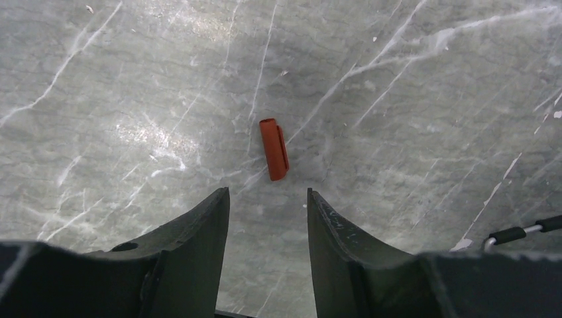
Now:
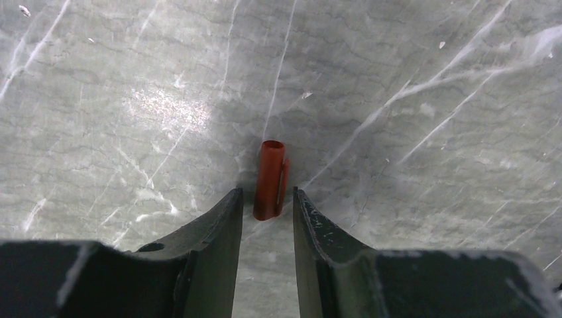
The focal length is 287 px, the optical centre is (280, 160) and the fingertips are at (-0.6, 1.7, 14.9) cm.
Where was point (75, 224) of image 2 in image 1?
[101, 180]
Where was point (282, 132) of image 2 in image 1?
[267, 101]
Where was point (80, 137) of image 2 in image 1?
[115, 103]
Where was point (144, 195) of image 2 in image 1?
[160, 152]
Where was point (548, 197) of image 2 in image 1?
[466, 156]
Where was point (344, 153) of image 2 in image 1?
[313, 118]
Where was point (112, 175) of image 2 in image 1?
[136, 136]
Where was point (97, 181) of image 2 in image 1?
[123, 141]
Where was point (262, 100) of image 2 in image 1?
[252, 76]
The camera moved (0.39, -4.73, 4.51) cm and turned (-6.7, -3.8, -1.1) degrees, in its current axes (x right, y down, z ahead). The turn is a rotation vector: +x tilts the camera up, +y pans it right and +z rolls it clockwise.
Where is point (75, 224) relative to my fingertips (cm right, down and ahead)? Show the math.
In image 1: (101, 180)
Lens distortion: small
Without the rotation = (101, 180) rotated by (6.7, 3.8, 1.1) degrees = (127, 143)
Parallax in y = 143 − 224 = -81 px
Pixels from centre = 143 − 160 = -17 px
Depth = (focal length × move down − pixels from centre × move ahead) ÷ parallax = (287 × (-4.73) − (-17) × 4.51) ÷ (-81) = (-1357.51 − (-76.67)) ÷ (-81) = -1280.84 ÷ (-81) = 15.8 cm
Right of the camera = (x − centre x) × depth ÷ focal length = (75 − 280) × 15.8 ÷ 287 = -11.3 cm
Down from the camera = (y − centre y) × depth ÷ focal length = (224 − 160) × 15.8 ÷ 287 = 3.5 cm
Offset = (right, down, depth) − fingertips = (-11.3, 3.5, 15.8) − (-0.6, 1.7, 14.9) = (-10.7, 1.8, 0.9) cm
Between the fingers? no
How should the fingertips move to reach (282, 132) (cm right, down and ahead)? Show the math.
In image 1: (267, 101)
Lens distortion: small
Without the rotation = (267, 101) rotated by (6.7, 3.8, 1.1) degrees = (287, 65)
Parallax in y = 65 − 132 = -67 px
Pixels from centre = 65 − 160 = -95 px
Depth = (focal length × move down − pixels from centre × move ahead) ÷ parallax = (287 × (-4.73) − (-95) × 4.51) ÷ (-67) = (-1357.51 − (-428.45)) ÷ (-67) = -929.06 ÷ (-67) = 13.9 cm
Right of the camera = (x − centre x) × depth ÷ focal length = (282 − 280) × 13.9 ÷ 287 = 0.1 cm
Down from the camera = (y − centre y) × depth ÷ focal length = (132 − 160) × 13.9 ÷ 287 = -1.4 cm
Offset = (right, down, depth) − fingertips = (0.1, -1.4, 13.9) − (-0.6, 1.7, 14.9) = (0.7, -3.1, -1.0) cm
Between the fingers? no
